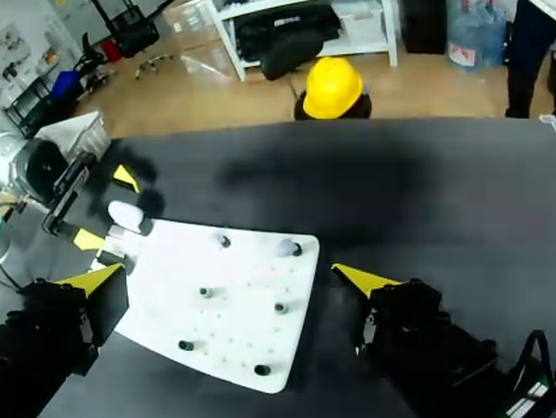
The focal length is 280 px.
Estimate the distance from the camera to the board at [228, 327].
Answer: Around 0.252 m.
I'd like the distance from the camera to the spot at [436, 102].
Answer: Its depth is about 1.331 m.
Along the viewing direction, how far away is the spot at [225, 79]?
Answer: The camera is 2.008 m from the spot at [225, 79].
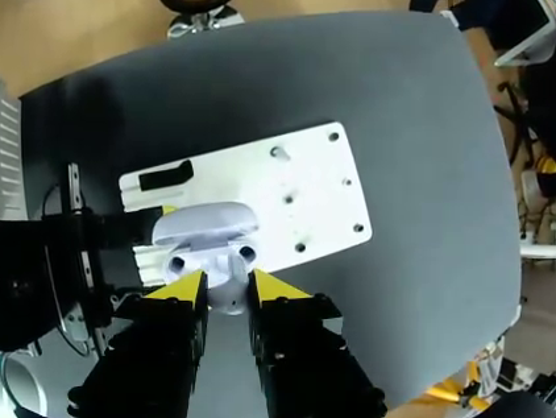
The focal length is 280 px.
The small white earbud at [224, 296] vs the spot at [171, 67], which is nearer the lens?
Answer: Closer: the small white earbud at [224, 296]
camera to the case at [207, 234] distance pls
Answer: 0.122 m, roughly.
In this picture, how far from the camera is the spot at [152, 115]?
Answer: Looks like 0.324 m.
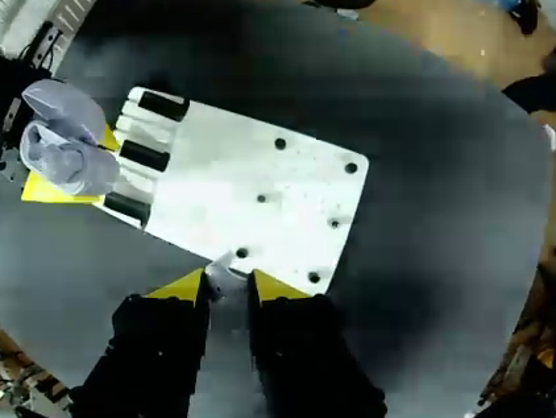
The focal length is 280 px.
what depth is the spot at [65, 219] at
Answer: It's 0.296 m away.
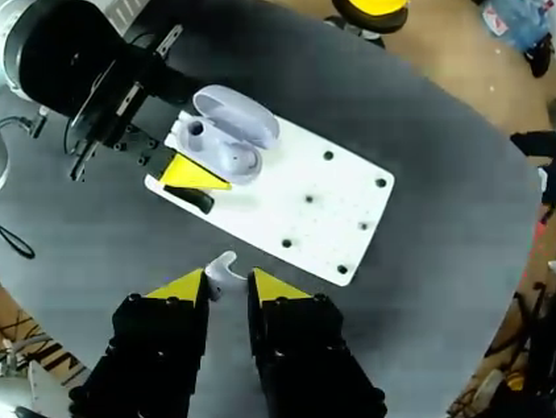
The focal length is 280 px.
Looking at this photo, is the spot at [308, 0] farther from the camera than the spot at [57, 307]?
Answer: Yes
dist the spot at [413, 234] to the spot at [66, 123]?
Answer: It comes to 0.550 m.
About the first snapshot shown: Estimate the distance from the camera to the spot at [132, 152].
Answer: Roughly 0.482 m.
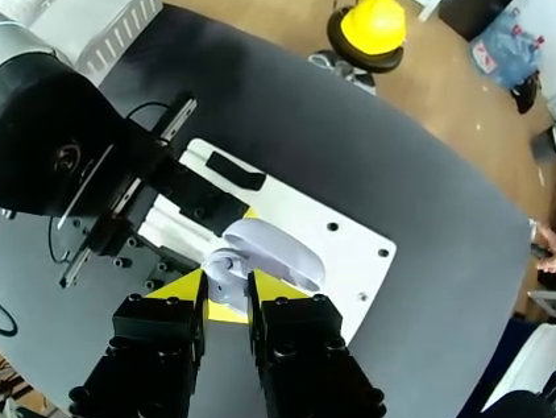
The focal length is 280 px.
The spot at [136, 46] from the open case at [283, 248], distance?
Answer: Best guess: 0.396 m.
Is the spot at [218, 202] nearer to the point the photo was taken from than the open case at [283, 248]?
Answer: No
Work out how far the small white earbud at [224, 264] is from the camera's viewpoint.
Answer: Estimated at 0.113 m.
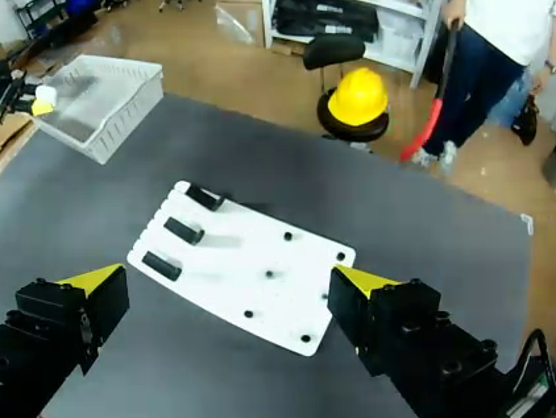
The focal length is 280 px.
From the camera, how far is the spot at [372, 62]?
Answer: The depth is 1.800 m.
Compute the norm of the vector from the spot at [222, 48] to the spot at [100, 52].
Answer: 1.036 m
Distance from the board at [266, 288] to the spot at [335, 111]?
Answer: Best guess: 0.892 m.
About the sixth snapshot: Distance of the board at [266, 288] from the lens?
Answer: The depth is 0.364 m.
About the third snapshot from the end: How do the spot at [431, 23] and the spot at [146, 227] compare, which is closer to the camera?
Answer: The closer one is the spot at [146, 227].
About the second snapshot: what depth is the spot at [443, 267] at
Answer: The depth is 0.384 m.
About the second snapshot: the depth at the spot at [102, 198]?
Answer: That's 0.313 m.
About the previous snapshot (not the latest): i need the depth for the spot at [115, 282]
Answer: Its depth is about 0.297 m.
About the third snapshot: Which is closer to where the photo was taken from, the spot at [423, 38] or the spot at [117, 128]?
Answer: The closer one is the spot at [117, 128].
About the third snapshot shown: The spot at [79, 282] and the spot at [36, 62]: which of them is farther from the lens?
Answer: The spot at [79, 282] is further.
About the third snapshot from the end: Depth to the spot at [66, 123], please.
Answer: Roughly 0.333 m.
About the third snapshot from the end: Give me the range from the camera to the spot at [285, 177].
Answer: Looks like 0.346 m.
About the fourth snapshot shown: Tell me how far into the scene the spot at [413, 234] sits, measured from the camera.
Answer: The camera is 0.363 m from the spot at [413, 234].
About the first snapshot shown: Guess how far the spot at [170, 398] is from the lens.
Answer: It's roughly 0.222 m from the lens.
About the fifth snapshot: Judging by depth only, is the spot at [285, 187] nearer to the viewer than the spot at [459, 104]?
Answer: Yes
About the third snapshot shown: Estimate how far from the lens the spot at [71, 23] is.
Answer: That's 0.276 m.
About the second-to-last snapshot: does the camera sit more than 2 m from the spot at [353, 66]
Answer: No
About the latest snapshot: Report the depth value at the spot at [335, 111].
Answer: 1.065 m.
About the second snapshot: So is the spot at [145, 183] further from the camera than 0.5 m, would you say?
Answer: No
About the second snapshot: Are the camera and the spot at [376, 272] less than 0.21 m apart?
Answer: No
